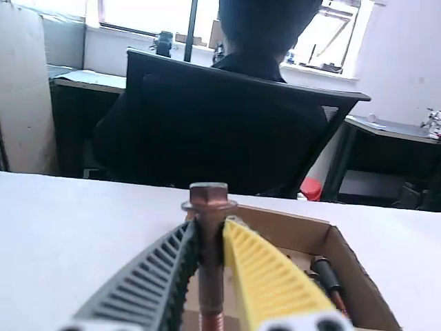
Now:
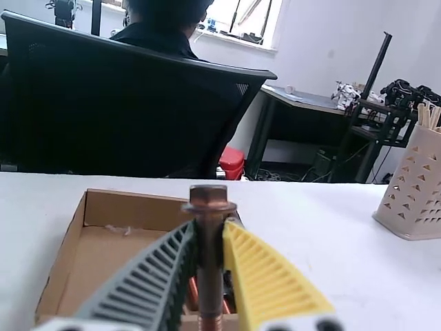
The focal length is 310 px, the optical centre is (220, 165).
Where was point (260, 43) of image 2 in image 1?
[340, 73]
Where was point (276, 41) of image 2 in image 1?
[357, 70]
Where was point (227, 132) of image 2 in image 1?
[312, 155]
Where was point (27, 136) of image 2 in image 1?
[133, 154]
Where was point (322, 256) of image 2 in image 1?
[434, 285]
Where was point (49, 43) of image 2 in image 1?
[160, 72]
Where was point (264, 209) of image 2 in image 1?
[361, 232]
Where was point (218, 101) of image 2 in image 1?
[306, 124]
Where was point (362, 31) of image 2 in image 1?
out of view
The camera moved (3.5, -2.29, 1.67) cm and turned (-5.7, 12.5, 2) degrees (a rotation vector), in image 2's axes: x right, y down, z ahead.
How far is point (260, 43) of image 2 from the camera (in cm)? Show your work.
Same point in image 1: (340, 73)
Lens distortion: small
Without the rotation = (340, 73) rotated by (5.7, -12.5, -2) degrees = (266, 42)
Parallax in x = 266 - 260 = 6 px, too small to triangulate
Estimated depth: about 208.7 cm
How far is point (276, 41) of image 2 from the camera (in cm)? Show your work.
Same point in image 1: (357, 70)
Lens distortion: small
Without the rotation = (357, 70) rotated by (5.7, -12.5, -2) degrees = (282, 39)
Parallax in x = 282 - 276 = 6 px, too small to triangulate
Estimated depth: about 204.6 cm
